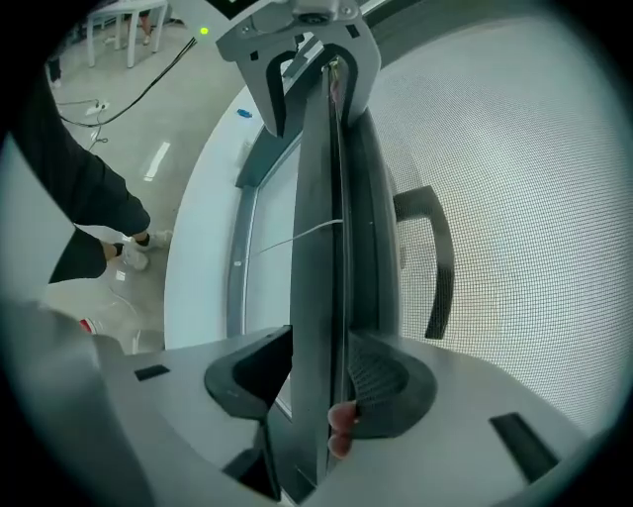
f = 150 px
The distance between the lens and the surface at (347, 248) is 11.6 centimetres.
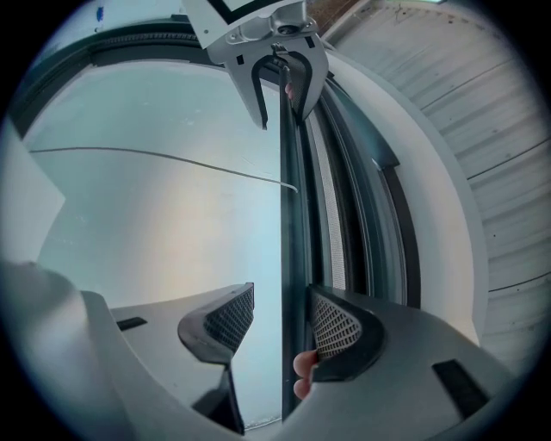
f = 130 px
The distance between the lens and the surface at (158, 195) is 11.5 centimetres.
